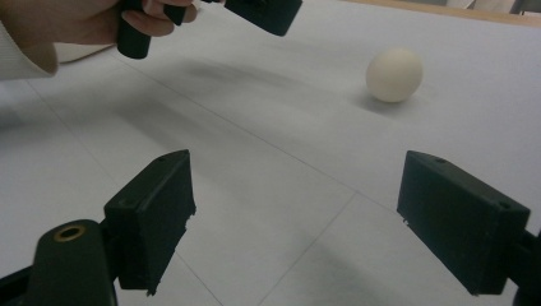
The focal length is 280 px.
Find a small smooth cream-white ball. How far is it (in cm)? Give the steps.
Pixel: (394, 66)
Endpoints: (394, 49), (394, 101)
Apparent span = 101 - 49 = 52 px
Actual span ≈ 3.7 cm
Depth = focal length × actual span / apparent span = 280 × 3.7 / 52 = 19.9 cm
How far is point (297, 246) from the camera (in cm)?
14.1
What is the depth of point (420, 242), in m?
0.135
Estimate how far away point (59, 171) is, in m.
0.200
